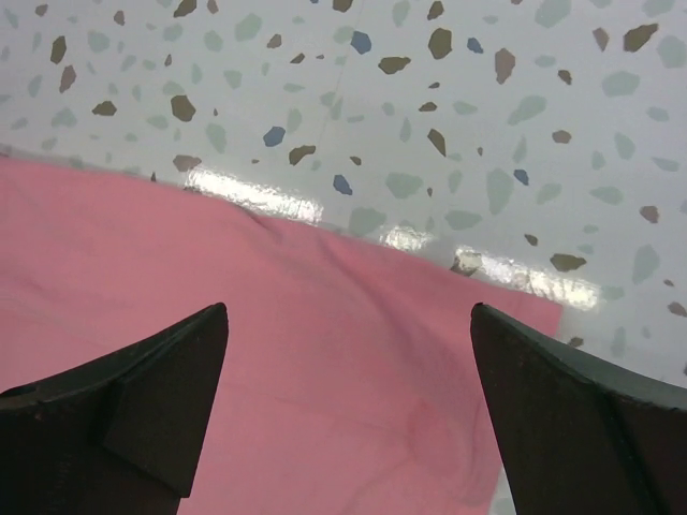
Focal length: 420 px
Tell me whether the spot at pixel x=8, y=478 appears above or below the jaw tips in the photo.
Below.
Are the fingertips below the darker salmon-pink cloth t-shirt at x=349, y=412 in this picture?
No.
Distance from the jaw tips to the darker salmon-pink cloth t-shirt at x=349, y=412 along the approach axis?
1.8cm.
